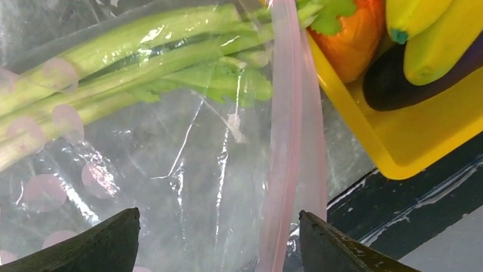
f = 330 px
Turned upside down, would this picture show the purple eggplant at (x=392, y=93) on the gripper's right?
A. no
B. yes
Answer: A
If I flick the yellow tray at (x=410, y=136) sideways toward whichever left-or-right border of the image is farthest, does it go left or right?
A. right
B. left
Answer: B
If this image were displayed normally, would the part of the yellow tray at (x=410, y=136) show up on the left or right half?
A. left
B. right
Answer: B
